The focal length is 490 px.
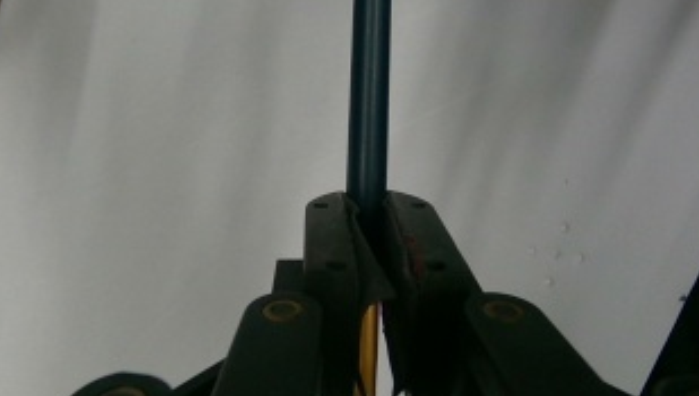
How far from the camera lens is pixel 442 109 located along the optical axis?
182 mm

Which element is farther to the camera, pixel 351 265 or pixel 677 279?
pixel 677 279

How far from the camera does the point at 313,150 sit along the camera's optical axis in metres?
0.18

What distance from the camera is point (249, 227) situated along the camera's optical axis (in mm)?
189

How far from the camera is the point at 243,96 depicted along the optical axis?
0.585ft

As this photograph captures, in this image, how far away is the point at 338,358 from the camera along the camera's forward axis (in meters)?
0.08

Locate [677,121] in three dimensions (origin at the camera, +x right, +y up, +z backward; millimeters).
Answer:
(118, 28, -186)

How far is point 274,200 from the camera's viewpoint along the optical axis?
187mm

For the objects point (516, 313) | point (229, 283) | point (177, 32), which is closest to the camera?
point (516, 313)

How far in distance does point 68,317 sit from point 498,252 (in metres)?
0.18

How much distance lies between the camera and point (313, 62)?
17.7 centimetres

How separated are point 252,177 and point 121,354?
96 millimetres

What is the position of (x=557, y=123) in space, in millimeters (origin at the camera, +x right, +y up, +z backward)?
(75, 27, -184)

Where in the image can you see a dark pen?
(369, 75)

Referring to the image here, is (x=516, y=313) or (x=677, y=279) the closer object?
(x=516, y=313)

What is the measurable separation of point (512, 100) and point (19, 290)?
0.21 m

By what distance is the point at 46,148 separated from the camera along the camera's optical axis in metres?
0.18

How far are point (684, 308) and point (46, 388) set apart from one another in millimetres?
267
